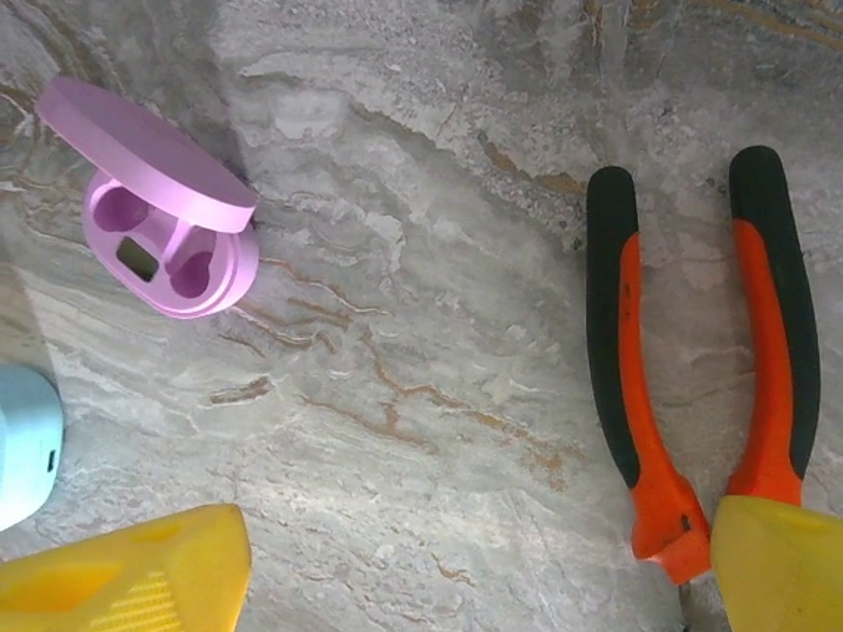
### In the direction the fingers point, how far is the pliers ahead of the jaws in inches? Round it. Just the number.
2

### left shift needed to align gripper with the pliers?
no

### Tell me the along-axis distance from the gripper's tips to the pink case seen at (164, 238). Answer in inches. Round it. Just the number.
4

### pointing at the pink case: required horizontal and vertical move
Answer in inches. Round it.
4 left / 1 up

